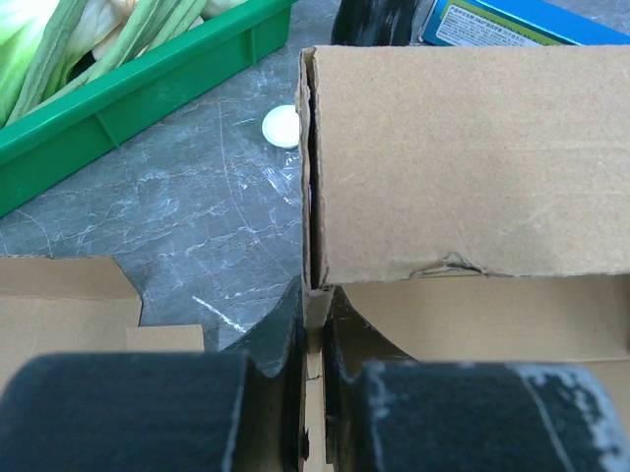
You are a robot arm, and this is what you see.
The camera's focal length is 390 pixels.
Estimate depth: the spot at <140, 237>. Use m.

~0.255 m

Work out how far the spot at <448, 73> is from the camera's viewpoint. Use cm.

~9.1 cm

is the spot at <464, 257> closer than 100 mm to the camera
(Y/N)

Y

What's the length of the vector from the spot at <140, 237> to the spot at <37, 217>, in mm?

~69 mm

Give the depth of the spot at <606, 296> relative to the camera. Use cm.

~25.0 cm

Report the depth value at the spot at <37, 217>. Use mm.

~252 mm

